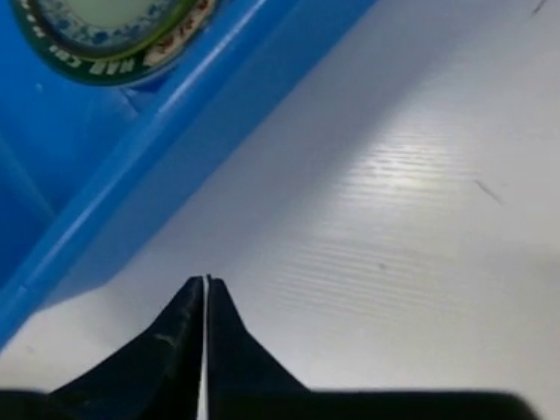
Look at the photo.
the depth at the surface at (184, 0) in m? Its depth is about 0.351 m.
Could you check if the surface at (403, 272) is closer to the camera than 0.2 m? Reply YES or NO. NO.
please estimate depth for the surface at (327, 51)
In m, please. Looks like 0.340 m.
How far into the scene is the surface at (293, 166), counting from the camera in m? Looks like 0.367 m.
Can you see whether the surface at (265, 287) or the surface at (512, 313) is farther from the camera? The surface at (265, 287) is more distant.
I want to know how far the surface at (124, 100) is from the camera. In m, please. Estimated at 0.410 m.
